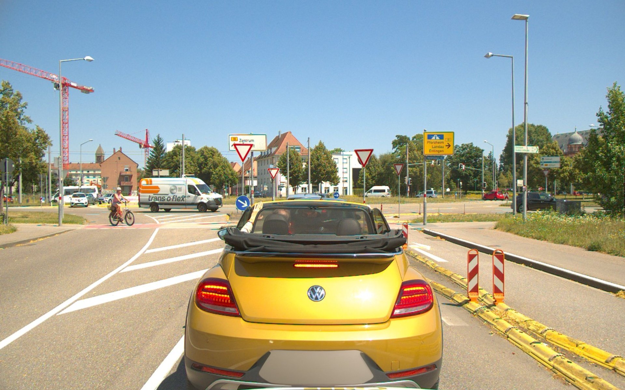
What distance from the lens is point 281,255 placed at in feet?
10.9

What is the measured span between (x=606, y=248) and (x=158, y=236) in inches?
573

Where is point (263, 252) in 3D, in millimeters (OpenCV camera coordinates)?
(-367, 394, 3596)

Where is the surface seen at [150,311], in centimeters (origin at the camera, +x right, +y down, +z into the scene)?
(-220, 150, 692)

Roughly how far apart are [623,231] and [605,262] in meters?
5.66

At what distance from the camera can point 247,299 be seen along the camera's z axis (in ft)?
10.8

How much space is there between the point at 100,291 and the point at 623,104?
899 inches

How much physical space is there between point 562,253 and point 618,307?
549cm

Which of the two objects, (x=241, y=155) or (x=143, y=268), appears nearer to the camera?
(x=143, y=268)

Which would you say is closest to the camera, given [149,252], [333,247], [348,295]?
[348,295]

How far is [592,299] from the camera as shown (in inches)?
307

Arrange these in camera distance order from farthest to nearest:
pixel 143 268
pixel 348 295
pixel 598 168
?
pixel 598 168, pixel 143 268, pixel 348 295

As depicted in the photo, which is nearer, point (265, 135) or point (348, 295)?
point (348, 295)

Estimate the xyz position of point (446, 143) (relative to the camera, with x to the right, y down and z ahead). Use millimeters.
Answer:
(6317, -2258, 25781)

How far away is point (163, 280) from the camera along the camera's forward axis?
934 cm

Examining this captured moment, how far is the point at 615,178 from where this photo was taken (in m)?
23.4

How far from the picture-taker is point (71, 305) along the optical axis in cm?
742

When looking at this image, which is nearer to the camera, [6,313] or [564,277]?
[6,313]

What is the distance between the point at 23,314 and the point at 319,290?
5.35 m

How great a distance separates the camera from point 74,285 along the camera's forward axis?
9179 mm

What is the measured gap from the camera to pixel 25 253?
15.0 meters

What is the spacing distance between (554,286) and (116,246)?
1254 cm

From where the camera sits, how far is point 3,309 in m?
7.31
